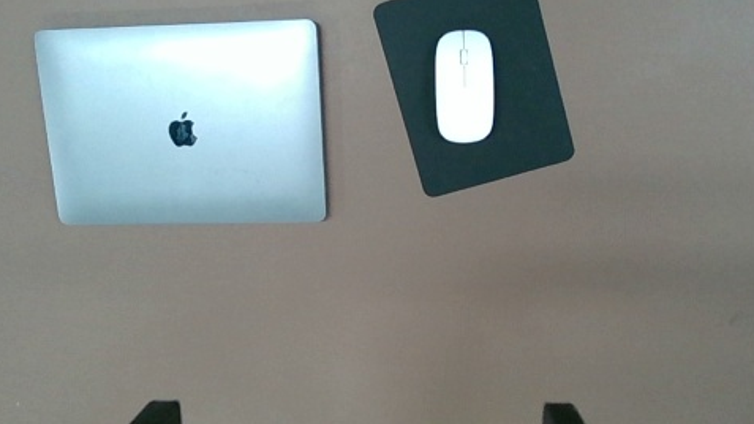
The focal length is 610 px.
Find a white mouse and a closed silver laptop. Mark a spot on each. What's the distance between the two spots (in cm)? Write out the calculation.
White mouse: pixel (462, 86), depth ≈ 61.5 cm
Closed silver laptop: pixel (185, 122), depth ≈ 65.1 cm
Gap across the image ≈ 29.2 cm
Depth gap = 65.1 − 61.5 = 3.6 cm
Total distance = √(gap across the image² + depth gap²) = √(29.2² + 3.6²) = 29.4 cm
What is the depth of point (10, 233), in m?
0.696
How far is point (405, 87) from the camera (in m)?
0.640
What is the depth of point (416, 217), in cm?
66.6
